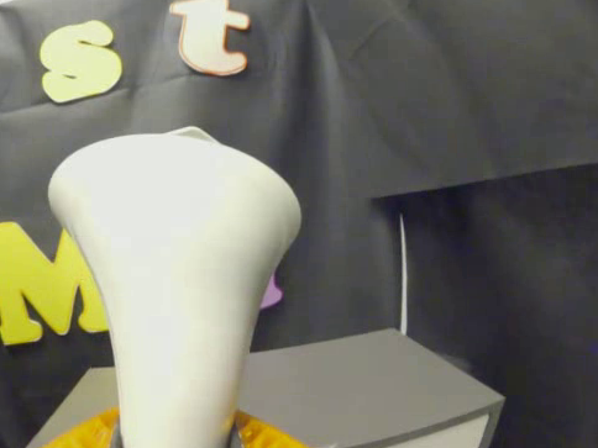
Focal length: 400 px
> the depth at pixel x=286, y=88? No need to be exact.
About 0.73 metres
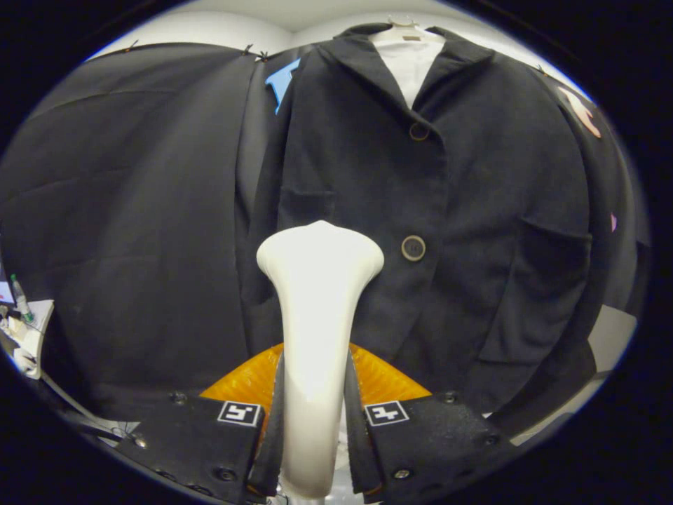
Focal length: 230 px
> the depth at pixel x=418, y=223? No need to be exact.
About 0.17 metres
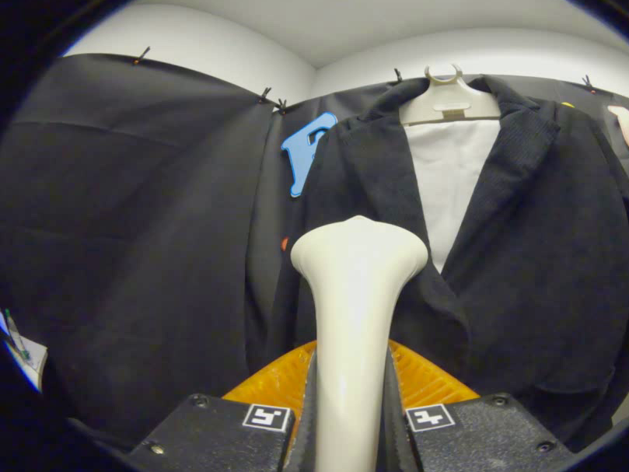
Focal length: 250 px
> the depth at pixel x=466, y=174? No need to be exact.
About 0.19 metres
